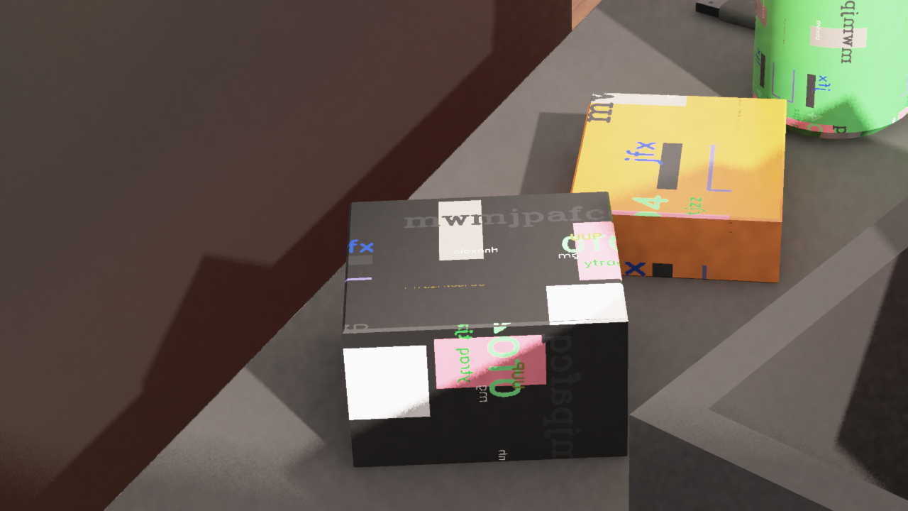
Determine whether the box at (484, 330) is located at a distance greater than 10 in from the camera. yes
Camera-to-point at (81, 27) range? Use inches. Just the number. 26.9
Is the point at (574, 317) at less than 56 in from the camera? yes
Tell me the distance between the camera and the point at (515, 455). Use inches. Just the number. 24.4
